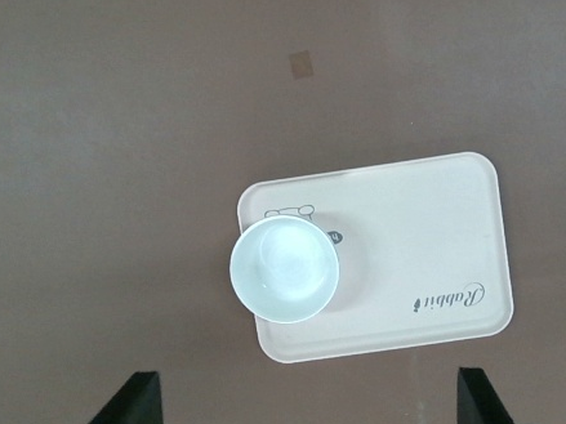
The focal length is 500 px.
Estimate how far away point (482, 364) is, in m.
0.597
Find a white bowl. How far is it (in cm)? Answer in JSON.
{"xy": [283, 258], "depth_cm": 58.0}
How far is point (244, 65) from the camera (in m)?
0.581
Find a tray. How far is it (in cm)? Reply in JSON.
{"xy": [414, 226], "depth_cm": 58.7}
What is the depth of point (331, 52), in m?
0.577
